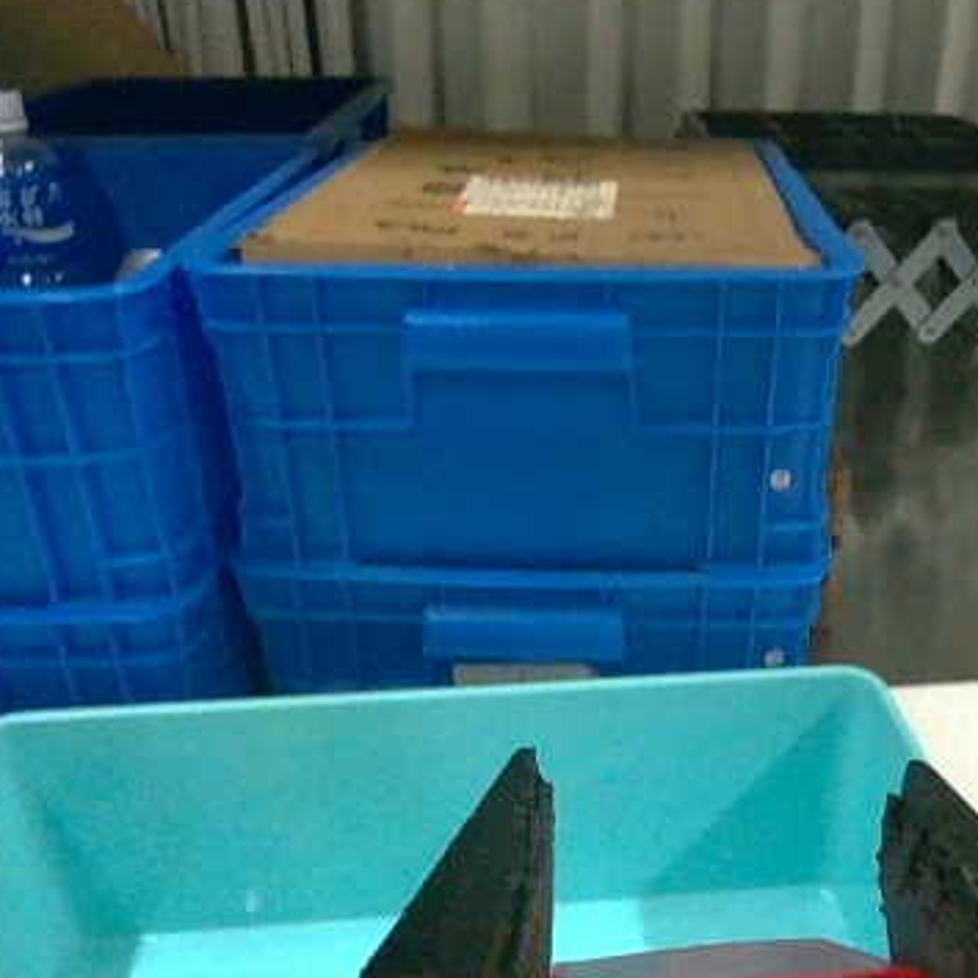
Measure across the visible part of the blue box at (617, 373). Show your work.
True size ≈ 29.1 cm
Edges: (231, 412), (839, 352)
Size in pixels = √((839 − 231)² + (412 − 352)²) = 611 px
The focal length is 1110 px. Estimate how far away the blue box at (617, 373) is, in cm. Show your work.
Distance = focal length × true size ÷ size in pixels = 1110 × 29.1 ÷ 611 = 52.9 cm
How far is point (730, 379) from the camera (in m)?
0.526
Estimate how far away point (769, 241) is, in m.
0.593
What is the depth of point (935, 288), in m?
1.447
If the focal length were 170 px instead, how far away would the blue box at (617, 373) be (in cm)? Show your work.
Distance = focal length × true size ÷ size in pixels = 170 × 29.1 ÷ 611 = 8.1 cm
